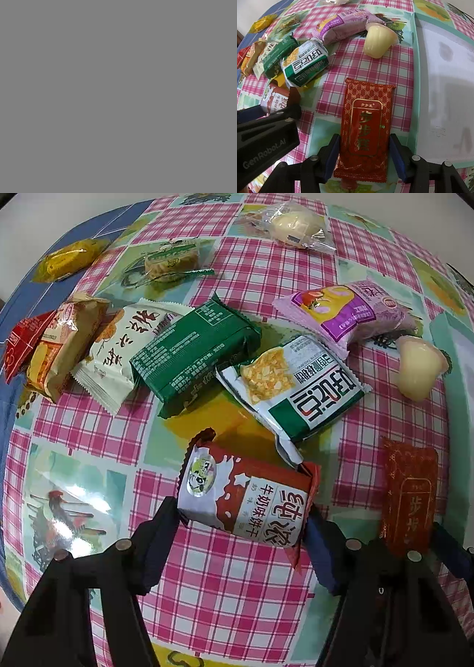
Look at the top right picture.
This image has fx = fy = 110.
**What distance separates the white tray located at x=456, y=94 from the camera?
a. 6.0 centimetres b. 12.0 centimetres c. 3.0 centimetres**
b

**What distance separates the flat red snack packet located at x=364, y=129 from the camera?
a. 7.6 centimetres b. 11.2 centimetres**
b

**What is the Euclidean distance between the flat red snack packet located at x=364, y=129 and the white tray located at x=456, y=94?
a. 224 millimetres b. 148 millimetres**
b

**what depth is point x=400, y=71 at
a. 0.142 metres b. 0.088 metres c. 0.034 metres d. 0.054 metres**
a

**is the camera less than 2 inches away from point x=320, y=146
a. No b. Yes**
a

